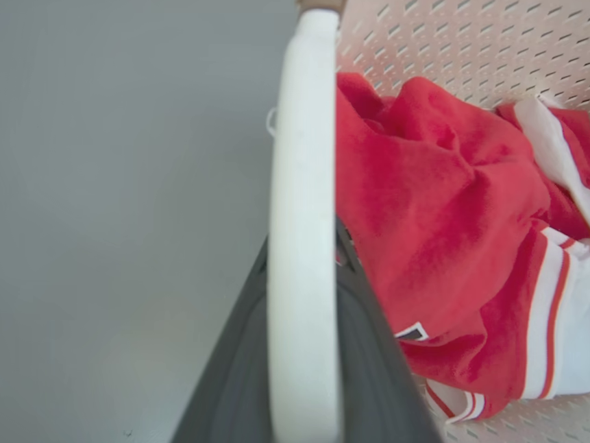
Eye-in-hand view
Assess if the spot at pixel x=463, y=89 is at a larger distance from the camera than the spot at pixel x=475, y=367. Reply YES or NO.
YES
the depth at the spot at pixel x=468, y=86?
19.4 cm
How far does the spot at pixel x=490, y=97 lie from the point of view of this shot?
19.8 cm
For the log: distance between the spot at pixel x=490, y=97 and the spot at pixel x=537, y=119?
2.9 cm
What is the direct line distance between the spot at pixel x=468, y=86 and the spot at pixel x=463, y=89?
0.3 cm
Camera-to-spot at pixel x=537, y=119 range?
18.7 cm
